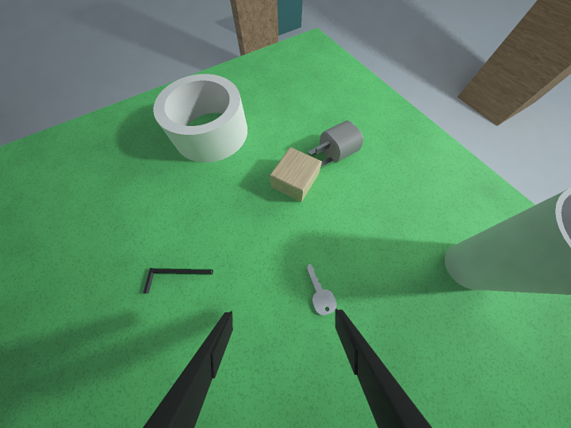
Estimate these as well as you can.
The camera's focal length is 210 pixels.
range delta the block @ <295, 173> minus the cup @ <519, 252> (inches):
3.5
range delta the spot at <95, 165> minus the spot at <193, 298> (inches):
2.5
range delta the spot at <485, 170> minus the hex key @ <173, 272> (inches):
2.0
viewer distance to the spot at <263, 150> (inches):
10.8
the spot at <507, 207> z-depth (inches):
9.3
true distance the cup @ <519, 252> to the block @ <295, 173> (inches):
7.3
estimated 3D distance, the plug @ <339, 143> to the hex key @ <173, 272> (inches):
8.9
